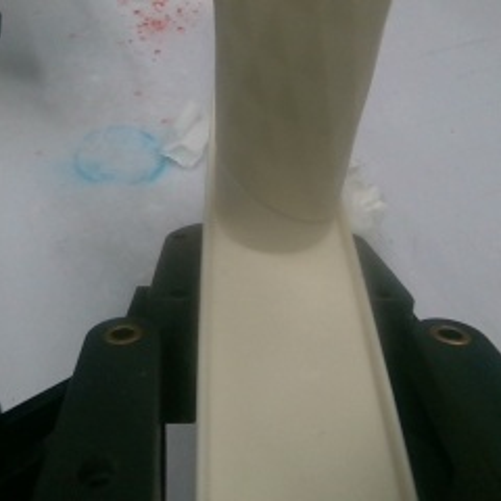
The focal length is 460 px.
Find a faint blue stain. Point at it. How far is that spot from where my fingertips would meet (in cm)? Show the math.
Where the fingertips would meet: at (260, 276), depth ~ 11.2 cm
Faint blue stain: at (120, 159), depth ~ 23.8 cm
Forward = object depth - fingertip depth = 23.8 - 11.2 = 12.6 cm
Right of the fingertips ~ -6.4 cm
Down from the fingertips ~ -5.4 cm
Distance = sqrt(forward**2 + right**2 + down**2) = sqrt(12.6**2 + (-6.4)**2 + (-5.4)**2) = 15.1 cm
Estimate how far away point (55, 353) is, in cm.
17.7
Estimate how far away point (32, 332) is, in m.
0.181
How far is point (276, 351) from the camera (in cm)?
7.4
